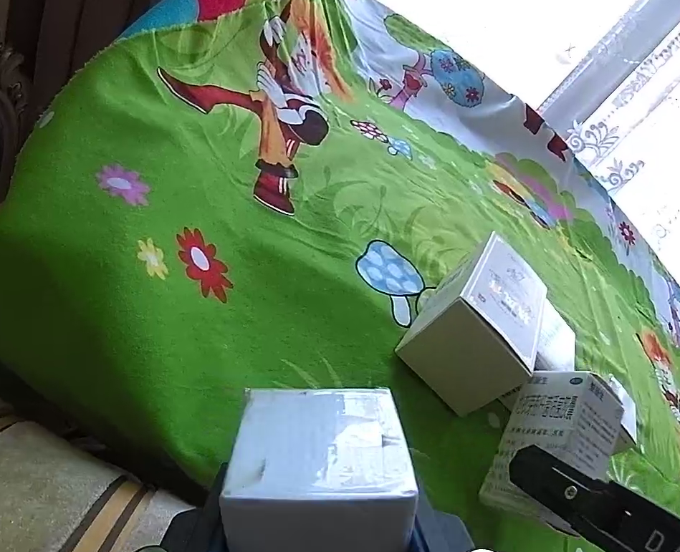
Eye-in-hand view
Answer this for the image: the white taped box seen at (318, 459) closer to the camera than the green cartoon cloth seen at (179, 265)?
Answer:
yes
farther from camera: the spot at (149, 412) or the spot at (490, 321)?
Answer:
the spot at (490, 321)
What's the 3D distance the white taped box seen at (318, 459) to the spot at (507, 433)?
Answer:
~136 millimeters
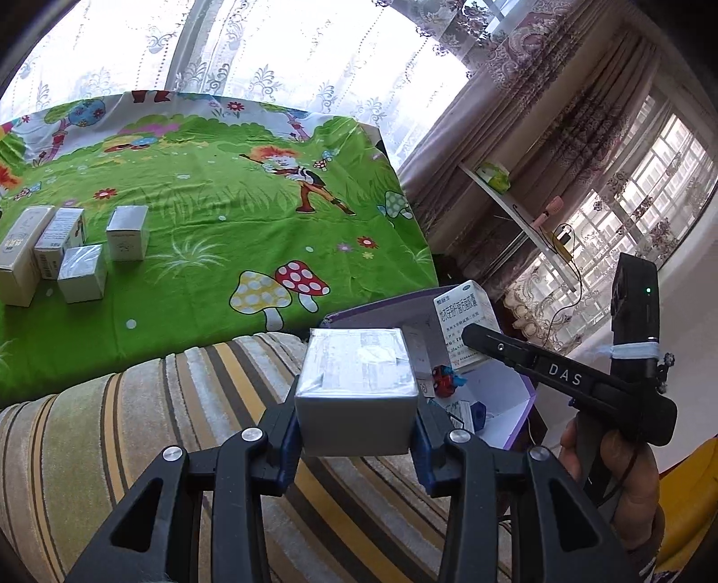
Answer this for the image: the striped cushion seen at (134, 440) closer to the camera than the green cartoon cloth seen at (234, 197)?
Answer:
yes
farther from camera: the silver wrapped box seen at (356, 389) or the spot at (571, 224)?
Answer:
the spot at (571, 224)
What's the 3D distance the striped cushion seen at (134, 440) to the green cartoon cloth seen at (234, 197)?
Answer:
~339 millimeters
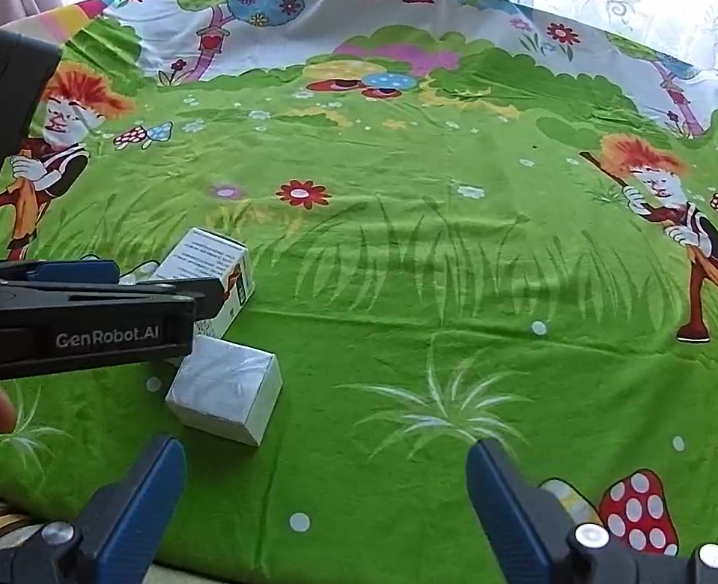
Answer this for the image: the spot at (507, 40) closer to the camera than the small white box seen at (227, 391)?
Answer:
no
farther from camera: the spot at (447, 136) or the spot at (633, 260)?
Answer:
the spot at (447, 136)
What's the 3D distance the small white box seen at (227, 391) to the spot at (530, 105)?
Answer:
~420 millimeters
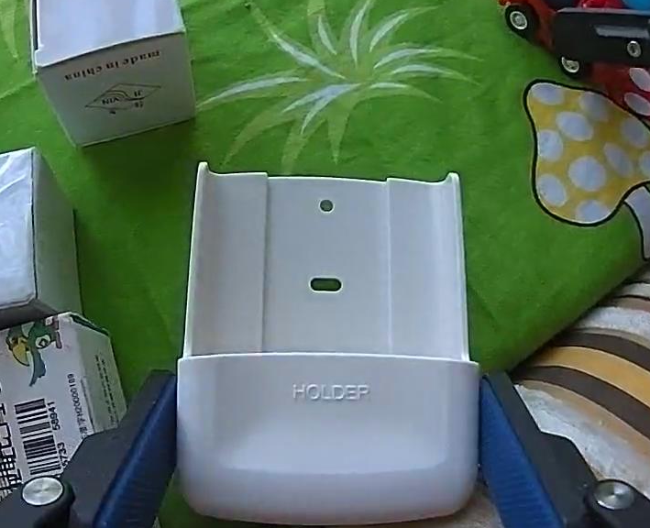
Answer this for the image: the spot at (231, 245) closer to the camera than the spot at (289, 451)?
Answer:
no
farther from camera: the spot at (22, 478) or the spot at (622, 278)?
Answer:
the spot at (622, 278)
What's the 3D distance the spot at (22, 478) to the spot at (231, 245)?
Answer:
~74 millimeters
